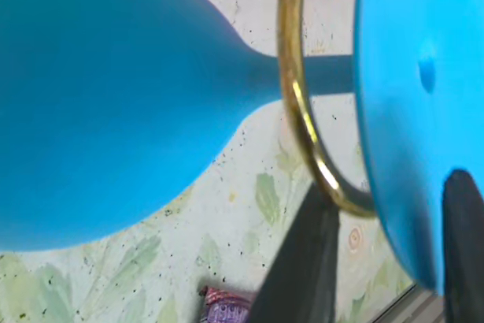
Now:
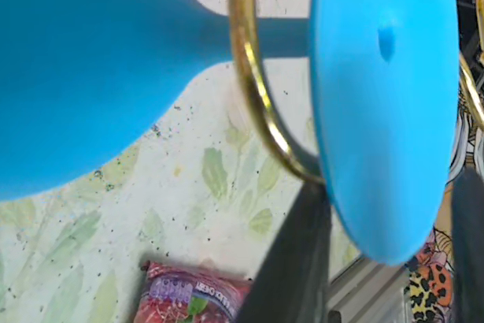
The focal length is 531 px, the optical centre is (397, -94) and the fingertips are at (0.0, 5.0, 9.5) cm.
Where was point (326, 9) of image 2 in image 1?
[368, 45]
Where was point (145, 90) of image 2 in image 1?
[199, 131]
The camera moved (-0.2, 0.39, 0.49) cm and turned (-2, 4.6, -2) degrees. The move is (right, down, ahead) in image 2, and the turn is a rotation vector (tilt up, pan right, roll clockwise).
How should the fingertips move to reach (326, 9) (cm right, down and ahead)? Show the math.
Match in image 1: (368, 45)
Lens distortion: small, but non-square pixels can throw off triangulation
Estimated depth ≈ 7.9 cm
Right of the camera = (x - centre x) · depth / focal length = (326 - 397) · 7.9 / 531 = -1.1 cm
Down from the camera = (y - centre y) · depth / focal length = (9 - (-94)) · 7.9 / 531 = 1.5 cm
Offset = (right, down, depth) - fingertips = (-1.1, 1.5, 7.9) - (0.0, 5.0, 9.5) = (-1.1, -3.5, -1.6) cm
Between the fingers? no
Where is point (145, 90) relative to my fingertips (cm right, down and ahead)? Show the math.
Match in image 1: (199, 131)
Lens distortion: small, but non-square pixels can throw off triangulation
Estimated depth ≈ 12.6 cm
Right of the camera ≈ -6.0 cm
Down from the camera ≈ 4.1 cm
Offset = (right, down, depth) - fingertips = (-6.0, 4.1, 12.6) - (0.0, 5.0, 9.5) = (-6.0, -0.9, 3.1) cm
Between the fingers? no
